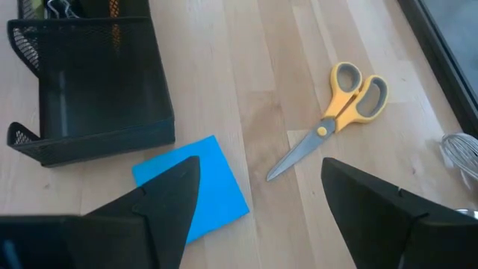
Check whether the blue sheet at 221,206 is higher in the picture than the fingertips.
No.

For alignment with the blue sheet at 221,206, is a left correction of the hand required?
Yes

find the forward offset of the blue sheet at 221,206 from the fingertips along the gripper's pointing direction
The blue sheet at 221,206: 7.0 cm.

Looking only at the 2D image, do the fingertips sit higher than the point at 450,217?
Yes.

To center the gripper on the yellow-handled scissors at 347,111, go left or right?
From what I can see, right.

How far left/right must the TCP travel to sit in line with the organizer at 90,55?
14.7 cm to the left to line up with the organizer at 90,55.

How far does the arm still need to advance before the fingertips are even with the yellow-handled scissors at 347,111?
Looks like 16.7 cm.

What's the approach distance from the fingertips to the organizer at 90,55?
Approx. 13.8 cm.

